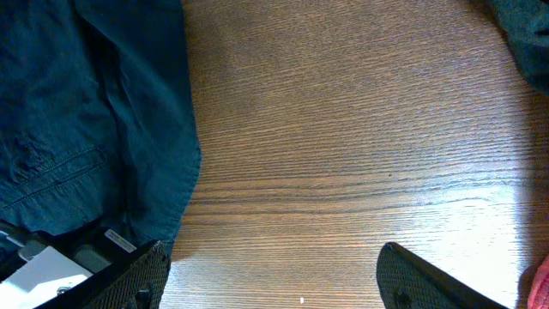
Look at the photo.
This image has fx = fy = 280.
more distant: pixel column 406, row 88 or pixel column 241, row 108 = Pixel column 241, row 108
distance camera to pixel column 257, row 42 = 7.9 inches
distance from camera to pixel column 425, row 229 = 7.6 inches
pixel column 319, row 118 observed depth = 7.8 inches
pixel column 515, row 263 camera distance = 7.2 inches
